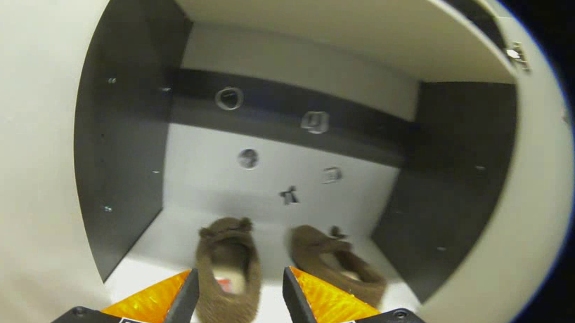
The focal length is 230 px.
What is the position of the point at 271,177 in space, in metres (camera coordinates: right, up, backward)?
(-0.028, -0.032, -0.402)

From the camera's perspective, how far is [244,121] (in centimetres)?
36.6

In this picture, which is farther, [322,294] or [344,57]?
[344,57]

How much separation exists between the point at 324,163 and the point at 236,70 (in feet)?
0.794

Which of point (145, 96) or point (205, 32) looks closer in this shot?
point (145, 96)

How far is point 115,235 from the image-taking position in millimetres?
204

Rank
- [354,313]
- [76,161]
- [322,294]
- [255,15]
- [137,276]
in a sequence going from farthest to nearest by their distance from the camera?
[255,15] → [137,276] → [76,161] → [322,294] → [354,313]

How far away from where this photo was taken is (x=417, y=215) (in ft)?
1.163

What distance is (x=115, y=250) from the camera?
204 mm

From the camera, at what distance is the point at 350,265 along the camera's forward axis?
26.6 centimetres

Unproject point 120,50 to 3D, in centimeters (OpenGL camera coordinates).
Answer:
(-15.4, 13.1, -14.8)

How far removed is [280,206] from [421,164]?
0.953 ft

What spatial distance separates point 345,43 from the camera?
0.344 meters

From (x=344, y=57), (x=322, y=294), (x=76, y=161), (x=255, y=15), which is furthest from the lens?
(x=344, y=57)

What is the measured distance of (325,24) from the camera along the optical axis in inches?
11.12

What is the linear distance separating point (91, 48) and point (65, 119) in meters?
0.070

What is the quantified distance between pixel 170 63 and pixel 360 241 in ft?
1.745

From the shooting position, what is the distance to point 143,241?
0.276m

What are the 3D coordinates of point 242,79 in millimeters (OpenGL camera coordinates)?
(-70, 156, -347)

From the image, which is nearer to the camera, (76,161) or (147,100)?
(76,161)

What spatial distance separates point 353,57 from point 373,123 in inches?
5.82

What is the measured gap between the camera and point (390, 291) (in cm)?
28.6

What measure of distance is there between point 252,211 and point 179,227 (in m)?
0.142
